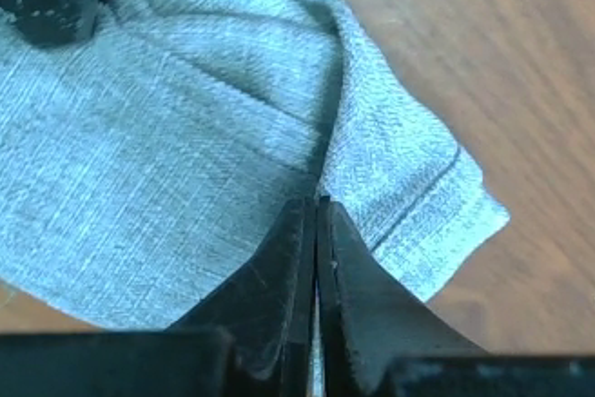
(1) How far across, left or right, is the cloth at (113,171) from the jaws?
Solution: Left: 4.3 centimetres.
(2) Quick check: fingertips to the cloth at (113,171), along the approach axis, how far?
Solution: 0.7 centimetres.
